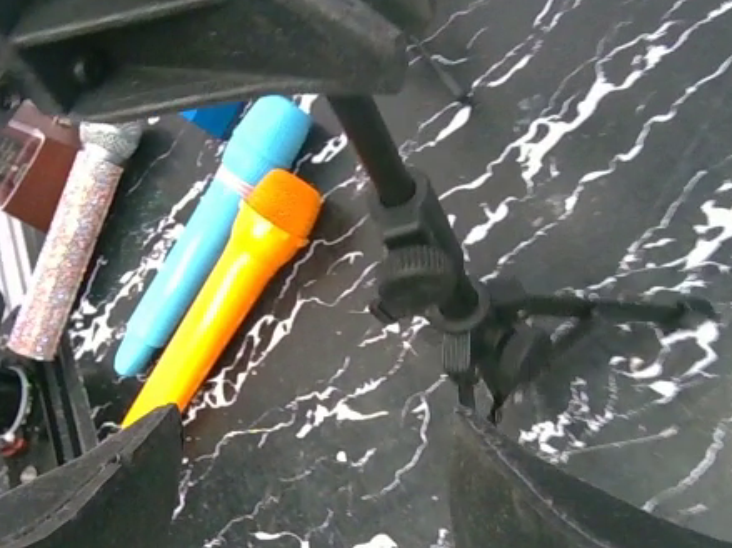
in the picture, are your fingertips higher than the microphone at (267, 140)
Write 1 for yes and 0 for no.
0.

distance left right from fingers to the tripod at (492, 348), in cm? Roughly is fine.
My estimate is 6 cm to the right.

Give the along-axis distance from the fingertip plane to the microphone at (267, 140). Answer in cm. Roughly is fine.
I'd say 30 cm.

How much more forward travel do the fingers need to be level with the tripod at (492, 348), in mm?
69 mm forward.

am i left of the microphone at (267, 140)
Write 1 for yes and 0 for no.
0

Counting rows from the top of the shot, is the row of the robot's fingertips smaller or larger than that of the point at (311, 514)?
The row number is smaller for the robot's fingertips.

